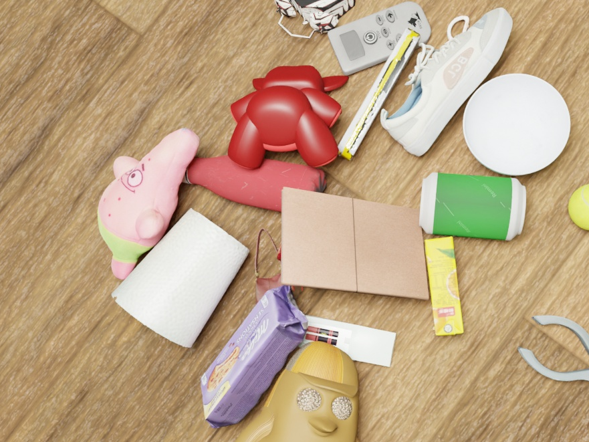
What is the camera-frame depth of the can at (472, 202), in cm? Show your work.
Edges: (420, 202), (525, 210)
Actual size across the view ≈ 14.8 cm
Apparent size = √((525 − 420)² + (210 − 202)²) = 105 px
Focal length ≈ 610 px
Depth = focal length × actual size / apparent size = 610 × 14.8 / 105 = 86.0 cm
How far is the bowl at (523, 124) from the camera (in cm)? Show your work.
Edges: (462, 124), (570, 124)
Actual size across the view ≈ 15.5 cm
Apparent size = 570 − 462 = 108 px
Depth = focal length × actual size / apparent size = 610 × 15.5 / 108 = 87.5 cm
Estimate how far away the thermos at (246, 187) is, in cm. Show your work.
Edges: (187, 168), (322, 191)
Actual size across the view ≈ 20.4 cm
Apparent size = √((322 − 187)² + (191 − 168)²) = 137 px
Depth = focal length × actual size / apparent size = 610 × 20.4 / 137 = 90.8 cm
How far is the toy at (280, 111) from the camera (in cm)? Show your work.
Edges: (230, 112), (341, 112)
Actual size across the view ≈ 16.0 cm
Apparent size = 341 − 230 = 111 px
Depth = focal length × actual size / apparent size = 610 × 16.0 / 111 = 87.9 cm
